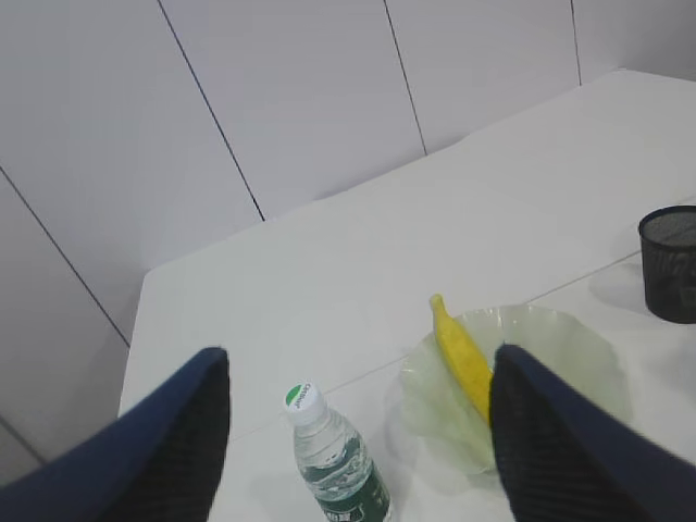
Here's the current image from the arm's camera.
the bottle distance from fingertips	35 cm
